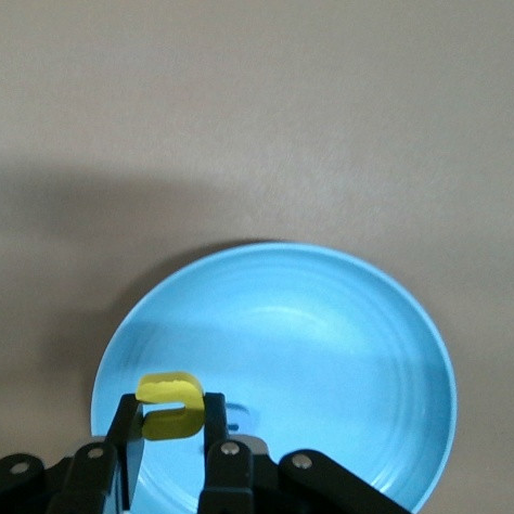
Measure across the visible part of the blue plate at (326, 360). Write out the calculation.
True size ≈ 18.0 cm
Opposite edges: (123, 320), (455, 400)
Size in pixels = sqrt((455 - 123)^2 + (400 - 320)^2) = 342 px
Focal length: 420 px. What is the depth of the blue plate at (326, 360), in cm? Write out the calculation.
Depth = focal length * true size / size in pixels = 420 * 18.0 / 342 = 22.1 cm
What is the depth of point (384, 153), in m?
0.23
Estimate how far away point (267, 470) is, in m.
0.11
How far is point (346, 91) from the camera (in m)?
0.22
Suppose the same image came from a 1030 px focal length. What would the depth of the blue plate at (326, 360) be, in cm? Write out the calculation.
Depth = focal length * true size / size in pixels = 1030 * 18.0 / 342 = 54.2 cm
